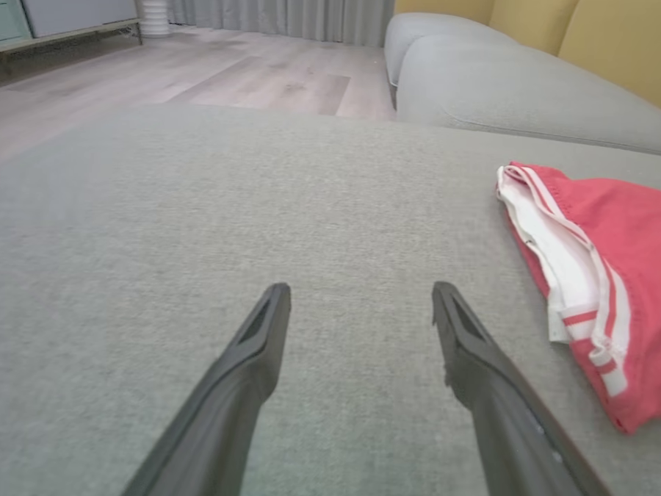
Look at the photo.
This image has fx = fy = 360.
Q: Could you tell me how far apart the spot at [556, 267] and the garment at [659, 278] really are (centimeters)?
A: 5.5 cm
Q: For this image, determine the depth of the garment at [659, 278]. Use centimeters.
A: 16.6 cm
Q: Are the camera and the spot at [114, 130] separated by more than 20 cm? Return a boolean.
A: true
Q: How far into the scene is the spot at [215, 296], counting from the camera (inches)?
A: 7.1 in
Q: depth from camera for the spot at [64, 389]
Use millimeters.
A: 145 mm
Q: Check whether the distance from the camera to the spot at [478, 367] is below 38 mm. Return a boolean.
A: false
